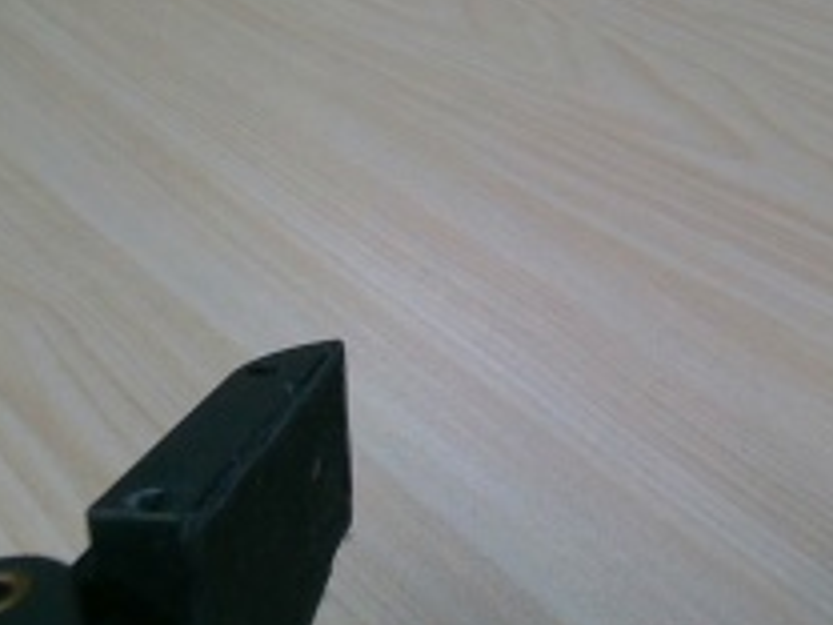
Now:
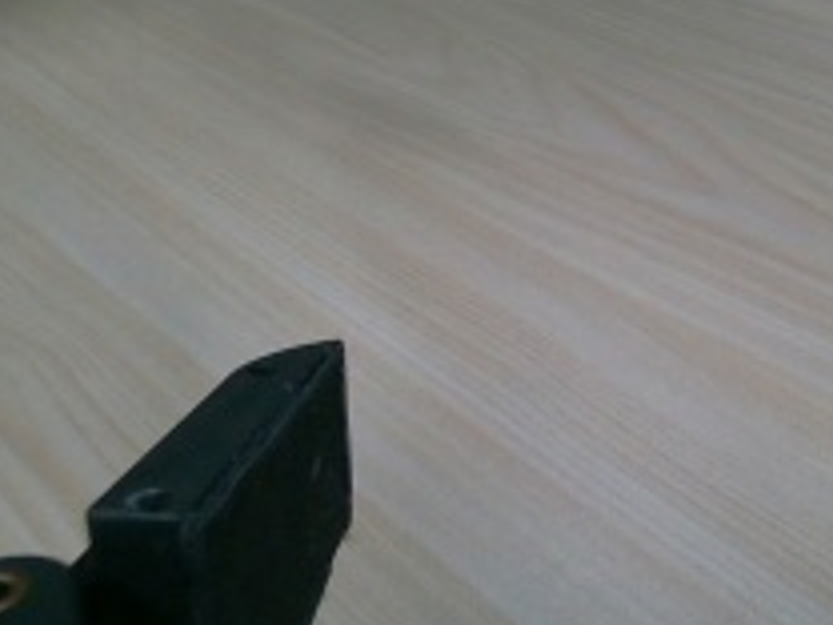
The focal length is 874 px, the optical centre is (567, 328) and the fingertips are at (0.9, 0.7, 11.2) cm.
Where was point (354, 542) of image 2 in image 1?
[370, 522]
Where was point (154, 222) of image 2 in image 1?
[162, 175]
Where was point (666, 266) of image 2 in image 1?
[701, 233]
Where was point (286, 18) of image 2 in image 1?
out of view
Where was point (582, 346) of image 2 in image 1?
[613, 315]
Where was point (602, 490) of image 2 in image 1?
[635, 468]
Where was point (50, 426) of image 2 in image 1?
[54, 388]
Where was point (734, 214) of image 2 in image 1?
[772, 180]
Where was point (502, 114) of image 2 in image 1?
[528, 69]
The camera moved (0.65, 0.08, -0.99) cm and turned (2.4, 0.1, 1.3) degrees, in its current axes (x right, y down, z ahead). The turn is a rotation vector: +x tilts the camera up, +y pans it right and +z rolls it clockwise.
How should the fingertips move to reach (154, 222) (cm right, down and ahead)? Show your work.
In image 1: (162, 175)
Lens distortion: small
Corrected for the turn = (162, 175) rotated by (-2.4, -0.1, -1.3) degrees = (160, 222)
Parallax in x = 160 - 154 = 6 px, too small to triangulate
Estimated depth ≈ 23.3 cm
Right of the camera = (x - centre x) * depth / focal length = (154 - 567) * 23.3 / 874 = -11.0 cm
Down from the camera = (y - centre y) * depth / focal length = (222 - 328) * 23.3 / 874 = -2.8 cm
Offset = (right, down, depth) - fingertips = (-11.0, -2.8, 23.3) - (0.9, 0.7, 11.2) = (-11.9, -3.5, 12.1) cm
If I closed now, would that point be between the fingertips? no
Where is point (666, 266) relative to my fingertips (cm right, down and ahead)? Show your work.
In image 1: (701, 233)
Lens distortion: small
Corrected for the turn = (701, 233) rotated by (-2.4, -0.1, -1.3) degrees = (697, 267)
Parallax in x = 697 - 666 = 31 px
Pixels from centre = 697 - 567 = 130 px
Depth = (focal length * move right - pixels from centre * move ahead) / parallax = (874 * 0.65 - 130 * (-0.99)) / 31 = (568.1 - (-128.7)) / 31 = 696.8 / 31 = 22.5 cm
Right of the camera = (x - centre x) * depth / focal length = (666 - 567) * 22.5 / 874 = 2.5 cm
Down from the camera = (y - centre y) * depth / focal length = (266 - 328) * 22.5 / 874 = -1.6 cm
Offset = (right, down, depth) - fingertips = (2.5, -1.6, 22.5) - (0.9, 0.7, 11.2) = (1.6, -2.3, 11.3) cm
If I closed now, would that point be between the fingertips? no
